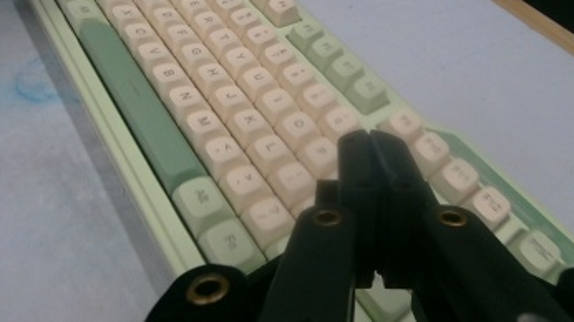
Operator: After spinning the image a full circle, would the green space bar lie left or right of centre?
Robot: left
Operator: If pixels are streamed from the bottom row upward, does the Ctrl key at (229, 246) arrive after the green space bar?
Robot: no
Operator: Counting pixel columns from the left edge, does the green space bar come after the middle column?
Robot: no
